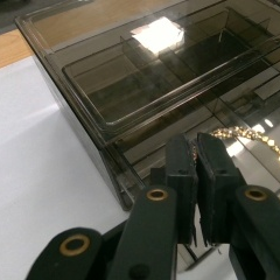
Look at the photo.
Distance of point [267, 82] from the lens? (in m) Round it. approximately 0.19 m
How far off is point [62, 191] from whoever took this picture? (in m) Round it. approximately 0.23 m
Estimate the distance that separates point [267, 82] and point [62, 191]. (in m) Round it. approximately 0.19 m
